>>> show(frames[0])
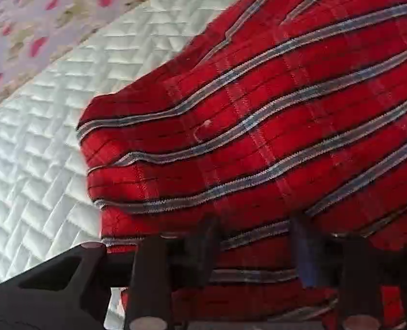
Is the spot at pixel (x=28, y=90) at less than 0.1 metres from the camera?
no

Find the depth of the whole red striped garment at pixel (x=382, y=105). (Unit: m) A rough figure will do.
Close to 0.13 metres.

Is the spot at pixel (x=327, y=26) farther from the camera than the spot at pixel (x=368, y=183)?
yes

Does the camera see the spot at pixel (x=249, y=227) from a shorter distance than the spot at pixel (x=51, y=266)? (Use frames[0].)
no

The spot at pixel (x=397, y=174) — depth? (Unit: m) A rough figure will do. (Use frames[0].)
Approximately 0.12 metres.

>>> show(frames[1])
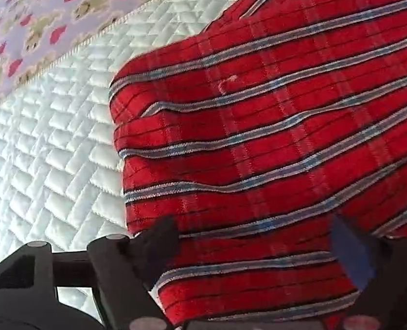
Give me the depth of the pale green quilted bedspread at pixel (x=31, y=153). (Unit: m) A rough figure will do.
About 0.26 metres from the camera.

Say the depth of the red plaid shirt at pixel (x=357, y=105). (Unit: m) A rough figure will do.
The depth is 0.16 metres.

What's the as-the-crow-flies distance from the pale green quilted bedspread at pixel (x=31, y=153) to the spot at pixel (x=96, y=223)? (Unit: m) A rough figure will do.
Just about 0.10 metres.

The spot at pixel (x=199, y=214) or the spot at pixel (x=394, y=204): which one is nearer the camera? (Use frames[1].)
The spot at pixel (x=394, y=204) is nearer.

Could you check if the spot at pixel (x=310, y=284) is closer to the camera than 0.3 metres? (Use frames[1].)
yes

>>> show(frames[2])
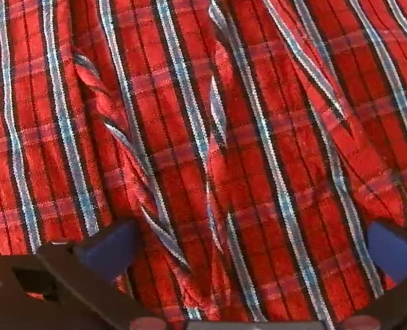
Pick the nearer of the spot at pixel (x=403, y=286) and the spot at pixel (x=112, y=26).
The spot at pixel (x=403, y=286) is nearer.

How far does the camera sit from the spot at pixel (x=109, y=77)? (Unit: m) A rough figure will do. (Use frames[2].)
The depth is 0.14 metres.

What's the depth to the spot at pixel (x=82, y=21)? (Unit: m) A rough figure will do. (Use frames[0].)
0.35 metres.

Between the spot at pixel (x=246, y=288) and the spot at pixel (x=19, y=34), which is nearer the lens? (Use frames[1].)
The spot at pixel (x=246, y=288) is closer.

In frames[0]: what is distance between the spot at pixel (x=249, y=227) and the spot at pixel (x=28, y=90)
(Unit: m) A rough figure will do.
Around 0.25 metres, point to point.

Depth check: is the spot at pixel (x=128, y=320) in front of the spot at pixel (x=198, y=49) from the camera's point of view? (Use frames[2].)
yes

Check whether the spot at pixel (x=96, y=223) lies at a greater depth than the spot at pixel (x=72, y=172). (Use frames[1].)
no

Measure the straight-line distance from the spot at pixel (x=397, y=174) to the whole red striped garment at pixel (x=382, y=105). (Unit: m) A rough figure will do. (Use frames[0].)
That's roughly 0.03 metres.

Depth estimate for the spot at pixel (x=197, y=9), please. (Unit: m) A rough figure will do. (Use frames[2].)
It's 0.14 metres away.

